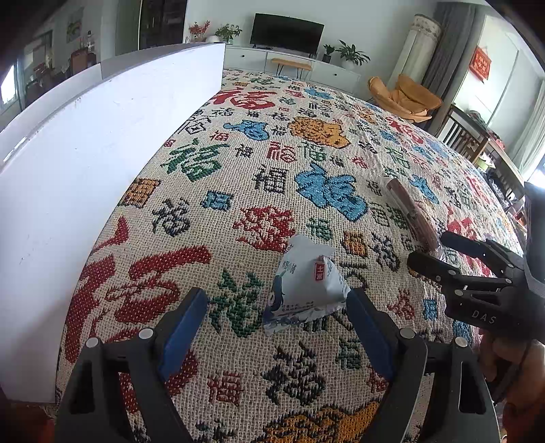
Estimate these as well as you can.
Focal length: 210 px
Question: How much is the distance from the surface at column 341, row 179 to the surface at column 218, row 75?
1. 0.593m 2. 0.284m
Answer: 2.

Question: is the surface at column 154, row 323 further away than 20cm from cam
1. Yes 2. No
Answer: 2.

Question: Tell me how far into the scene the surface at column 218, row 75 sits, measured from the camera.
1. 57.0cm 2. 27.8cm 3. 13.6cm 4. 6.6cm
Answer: 2.

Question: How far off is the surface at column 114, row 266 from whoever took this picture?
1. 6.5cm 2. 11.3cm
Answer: 2.

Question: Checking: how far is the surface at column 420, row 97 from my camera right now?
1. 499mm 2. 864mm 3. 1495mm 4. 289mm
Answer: 3.

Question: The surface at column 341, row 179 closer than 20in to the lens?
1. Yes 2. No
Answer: 1.

